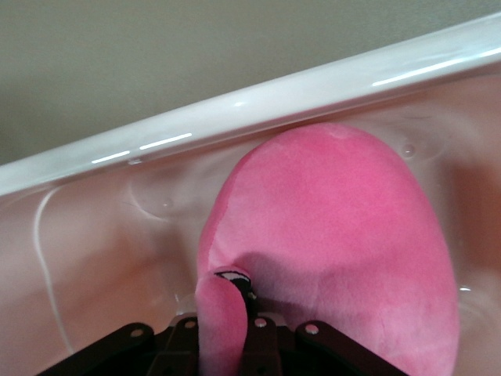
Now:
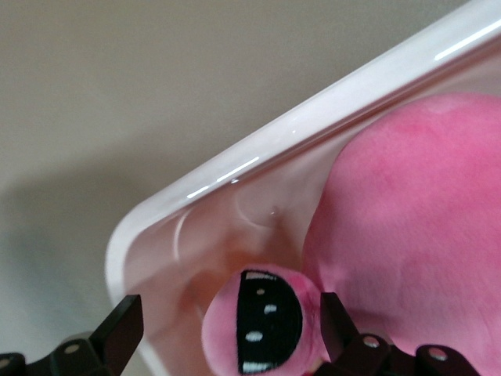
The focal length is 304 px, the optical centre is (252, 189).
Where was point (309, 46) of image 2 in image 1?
[233, 48]
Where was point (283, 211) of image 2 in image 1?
[178, 205]
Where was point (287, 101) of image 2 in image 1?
[202, 96]
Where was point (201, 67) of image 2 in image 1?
[119, 35]
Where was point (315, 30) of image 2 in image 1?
[241, 34]
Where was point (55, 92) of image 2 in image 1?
out of view
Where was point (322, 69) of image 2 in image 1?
[241, 74]
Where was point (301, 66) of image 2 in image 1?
[222, 66]
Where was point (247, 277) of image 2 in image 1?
moved
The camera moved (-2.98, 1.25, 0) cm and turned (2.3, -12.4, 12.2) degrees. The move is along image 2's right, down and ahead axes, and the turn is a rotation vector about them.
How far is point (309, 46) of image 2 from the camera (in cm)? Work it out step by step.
Same point in image 1: (233, 48)
Lens distortion: small
Without the rotation = (233, 48) rotated by (-2.3, 12.4, -12.2) degrees = (271, 63)
Disparity in x = 271 - 309 = -38 px
Pixels from centre = 271 - 252 = 19 px
Depth = (focal length × move right - pixels from centre × move ahead) / disparity = (304 × (-2.98) - 19 × 0) / (-38) = (-905.92 - 0) / (-38) = -905.92 / (-38) = 23.8 cm
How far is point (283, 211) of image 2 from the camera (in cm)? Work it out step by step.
Same point in image 1: (178, 205)
Lens distortion: small
Without the rotation = (178, 205) rotated by (-2.3, 12.4, -12.2) degrees = (251, 225)
Disparity in x = 251 - 283 = -32 px
Pixels from centre = 251 - 252 = -1 px
Depth = (focal length × move right - pixels from centre × move ahead) / disparity = (304 × (-2.98) - (-1) × 0) / (-32) = (-905.92 - 0) / (-32) = -905.92 / (-32) = 28.3 cm
